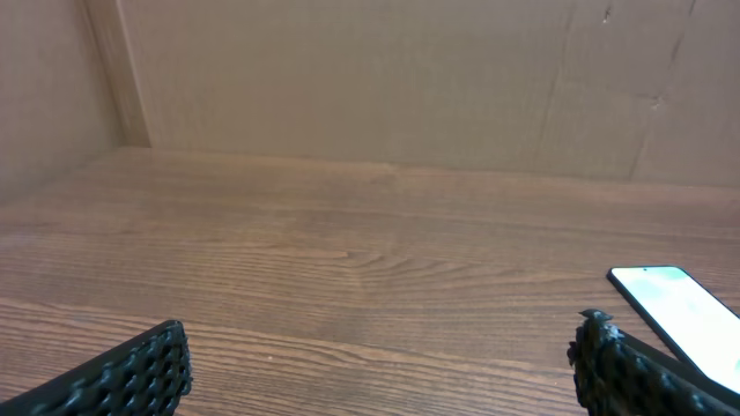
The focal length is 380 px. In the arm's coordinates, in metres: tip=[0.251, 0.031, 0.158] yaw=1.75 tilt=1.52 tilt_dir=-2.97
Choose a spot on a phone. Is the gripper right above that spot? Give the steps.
Phone: at (695, 324)
Spot straight below the gripper: below the picture
Gap right in the picture ≈ 0.280 m
Gap up in the picture ≈ 0.159 m
Picture right, in the arm's axes = (cos(yaw), sin(yaw)) = (cos(1.75), sin(1.75)) = (-0.178, 0.984)
Picture up, in the arm's axes = (-sin(yaw), cos(yaw)) = (-0.984, -0.178)
Move = gap right * picture right + gap up * picture up = 0.280 * (-0.178, 0.984) + 0.159 * (-0.984, -0.178) = (-0.206, 0.247) m
Target = tip + move = (0.251, 0.031) + (-0.206, 0.247) = (0.045, 0.278) m
Length of the move = sqrt((-0.206)^2 + 0.247^2) = 0.322 m
Lined up (within 0.02 m)? 0.322 >= 0.02, so no
